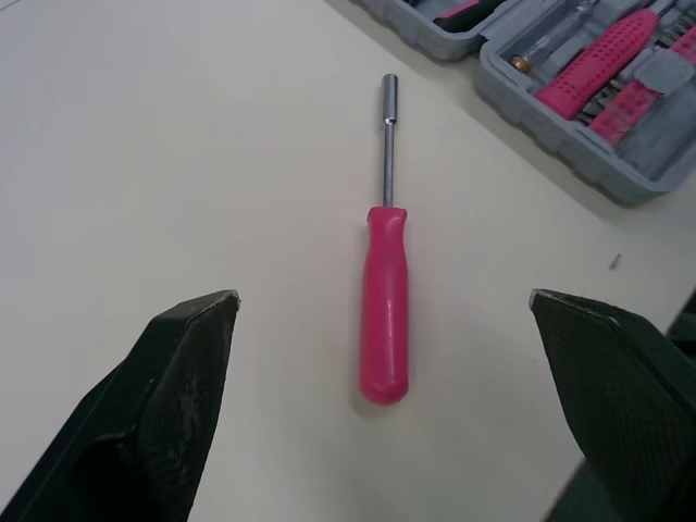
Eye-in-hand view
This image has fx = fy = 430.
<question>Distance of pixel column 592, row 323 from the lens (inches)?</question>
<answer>It's roughly 3.1 inches from the lens.</answer>
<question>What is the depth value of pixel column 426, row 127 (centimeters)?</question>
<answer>It's about 22.7 centimeters away.</answer>
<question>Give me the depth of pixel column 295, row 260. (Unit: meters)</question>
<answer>I'd say 0.201 meters.</answer>
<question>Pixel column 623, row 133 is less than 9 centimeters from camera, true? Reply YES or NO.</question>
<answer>NO</answer>
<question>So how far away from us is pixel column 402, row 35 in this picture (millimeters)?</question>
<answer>Approximately 242 millimeters.</answer>
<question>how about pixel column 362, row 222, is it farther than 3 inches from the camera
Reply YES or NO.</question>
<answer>YES</answer>
